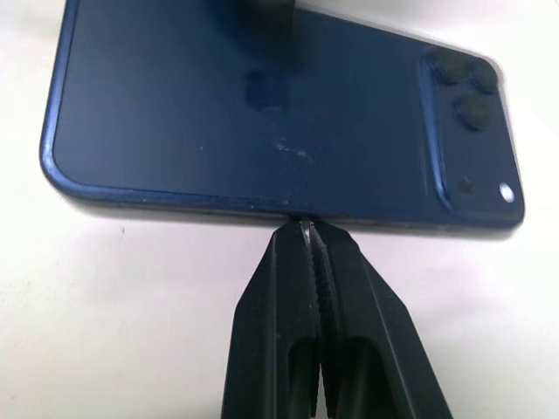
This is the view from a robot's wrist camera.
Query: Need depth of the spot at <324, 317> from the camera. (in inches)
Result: 2.5
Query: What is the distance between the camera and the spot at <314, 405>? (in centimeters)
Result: 6.2
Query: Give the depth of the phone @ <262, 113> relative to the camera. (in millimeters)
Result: 97
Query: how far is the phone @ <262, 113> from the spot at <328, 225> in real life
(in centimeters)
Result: 3.8
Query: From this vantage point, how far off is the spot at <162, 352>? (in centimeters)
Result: 8.8
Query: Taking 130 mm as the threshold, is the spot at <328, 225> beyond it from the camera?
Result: no
